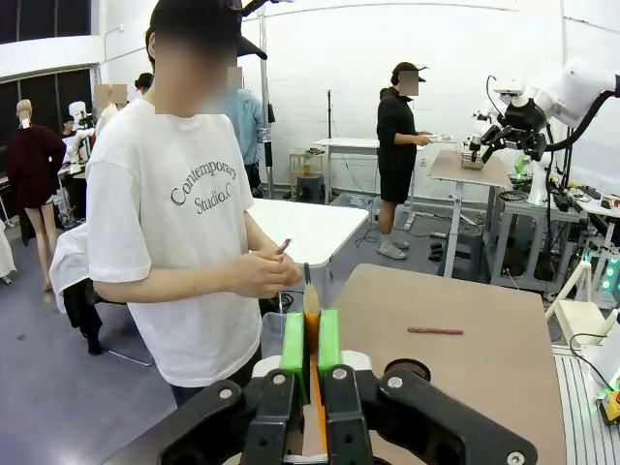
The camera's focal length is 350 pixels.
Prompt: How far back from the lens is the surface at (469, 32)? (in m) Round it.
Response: It's 3.23 m away.

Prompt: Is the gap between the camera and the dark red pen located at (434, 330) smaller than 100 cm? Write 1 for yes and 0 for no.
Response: 1

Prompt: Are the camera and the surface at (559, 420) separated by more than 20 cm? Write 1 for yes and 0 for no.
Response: 1

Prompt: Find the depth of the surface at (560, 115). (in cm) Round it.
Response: The surface at (560, 115) sits about 63 cm away.

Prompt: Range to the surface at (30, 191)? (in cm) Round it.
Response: 223 cm.

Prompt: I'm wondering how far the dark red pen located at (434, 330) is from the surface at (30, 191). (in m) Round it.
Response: About 3.05 m, straight-line.

